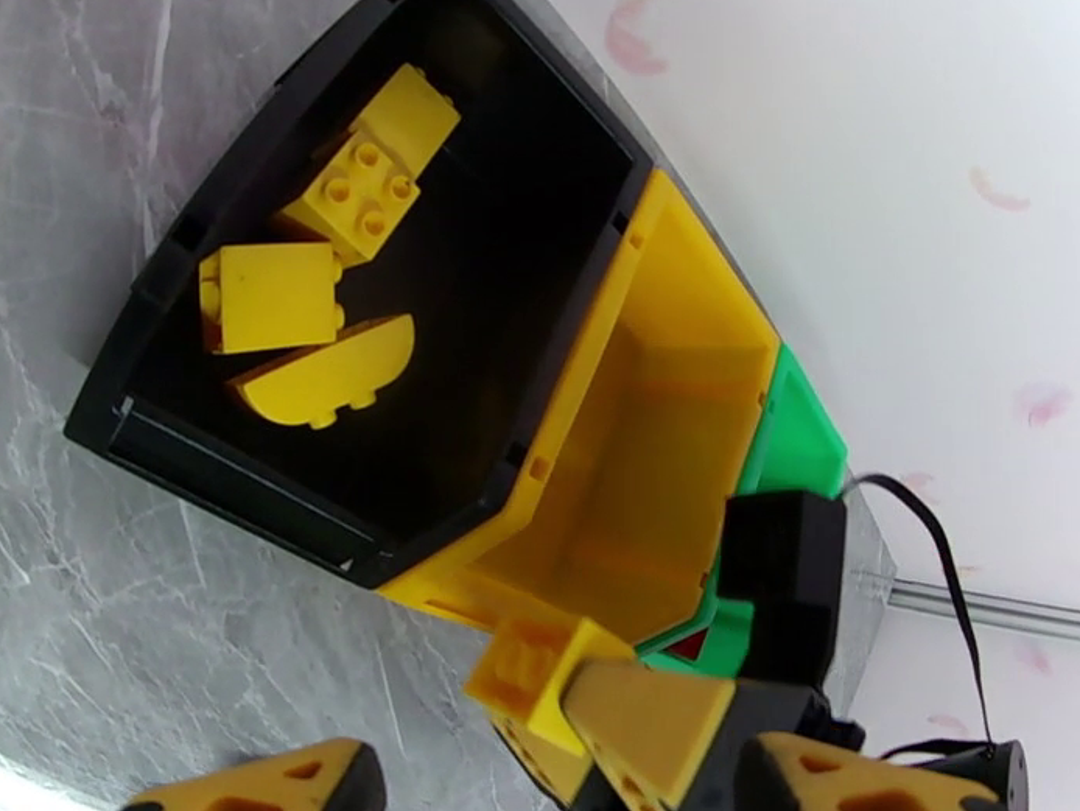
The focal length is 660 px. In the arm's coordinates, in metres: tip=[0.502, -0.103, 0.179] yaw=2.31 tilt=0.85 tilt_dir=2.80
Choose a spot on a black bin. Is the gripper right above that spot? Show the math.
Black bin: at (497, 259)
Where the gripper would land: (230, 541)
Gap right in the picture ≈ 0.103 m
Gap up in the picture ≈ 0.102 m
Picture right, in the arm's axes = (cos(yaw), sin(yaw)) = (cos(2.31), sin(2.31)) = (-0.674, 0.739)
Picture up, in the arm's axes = (-sin(yaw), cos(yaw)) = (-0.739, -0.674)
Move = gap right · picture right + gap up · picture up = 0.103 · (-0.674, 0.739) + 0.102 · (-0.739, -0.674) = (-0.145, 0.007) m
Target = tip + move = (0.502, -0.103) + (-0.145, 0.007) = (0.357, -0.096) m
Distance to move = √((-0.145)² + 0.007²) = 0.145 m
Lined up (within 0.02 m)? 0.145 ≥ 0.02, so no
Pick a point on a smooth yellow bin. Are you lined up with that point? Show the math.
Smooth yellow bin: at (606, 534)
Where the gripper would land: (230, 541)
Gap right in the picture ≈ 0.169 m
Gap up in the picture ≈ -0.019 m
Picture right, in the arm's axes = (cos(yaw), sin(yaw)) = (cos(2.31), sin(2.31)) = (-0.674, 0.739)
Picture up, in the arm's axes = (-sin(yaw), cos(yaw)) = (-0.739, -0.674)
Move = gap right · picture right + gap up · picture up = 0.169 · (-0.674, 0.739) + (-0.019) · (-0.739, -0.674) = (-0.100, 0.138) m
Target = tip + move = (0.502, -0.103) + (-0.100, 0.138) = (0.402, 0.035) m
Distance to move = √((-0.100)² + 0.138²) = 0.170 m
Lined up (within 0.02 m)? 0.170 ≥ 0.02, so no
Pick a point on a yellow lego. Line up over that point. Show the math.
Yellow lego: at (302, 386)
Where the gripper would land: (230, 541)
Gap right in the picture ≈ 0.018 m
Gap up in the picture ≈ 0.054 m
Picture right, in the arm's axes = (cos(yaw), sin(yaw)) = (cos(2.31), sin(2.31)) = (-0.674, 0.739)
Picture up, in the arm's axes = (-sin(yaw), cos(yaw)) = (-0.739, -0.674)
Move = gap right · picture right + gap up · picture up = 0.018 · (-0.674, 0.739) + 0.054 · (-0.739, -0.674) = (-0.052, -0.023) m
Target = tip + move = (0.502, -0.103) + (-0.052, -0.023) = (0.450, -0.126) m
Distance to move = √((-0.052)² + (-0.023)²) = 0.057 m
Lined up before moving (within 0.02 m)? 0.057 ≥ 0.02, so no
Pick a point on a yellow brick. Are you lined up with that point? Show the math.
Yellow brick: at (268, 294)
Where the gripper would land: (230, 541)
Gap right in the picture ≈ 0.005 m
Gap up in the picture ≈ 0.082 m
Picture right, in the arm's axes = (cos(yaw), sin(yaw)) = (cos(2.31), sin(2.31)) = (-0.674, 0.739)
Picture up, in the arm's axes = (-sin(yaw), cos(yaw)) = (-0.739, -0.674)
Move = gap right · picture right + gap up · picture up = 0.005 · (-0.674, 0.739) + 0.082 · (-0.739, -0.674) = (-0.064, -0.052) m
Target = tip + move = (0.502, -0.103) + (-0.064, -0.052) = (0.438, -0.155) m
Distance to move = √((-0.064)² + (-0.052)²) = 0.082 m
Lined up (within 0.02 m)? 0.082 ≥ 0.02, so no
